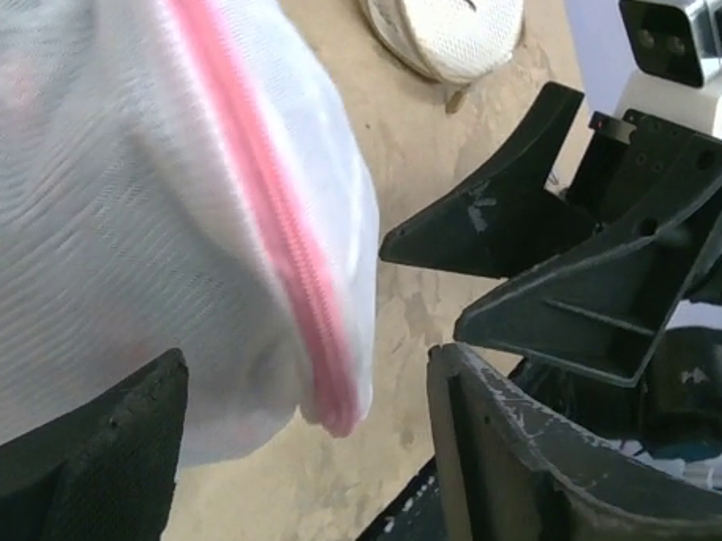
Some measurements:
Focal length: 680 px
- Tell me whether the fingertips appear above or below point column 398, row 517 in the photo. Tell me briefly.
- In the photo, the fingertips are above point column 398, row 517.
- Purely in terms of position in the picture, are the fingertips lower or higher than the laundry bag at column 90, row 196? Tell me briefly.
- In the picture, the fingertips appear lower than the laundry bag at column 90, row 196.
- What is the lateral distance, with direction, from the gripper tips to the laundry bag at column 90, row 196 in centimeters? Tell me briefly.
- Something like 4.4 cm left.
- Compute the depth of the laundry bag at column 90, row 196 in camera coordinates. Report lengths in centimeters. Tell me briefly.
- 13.3 cm.
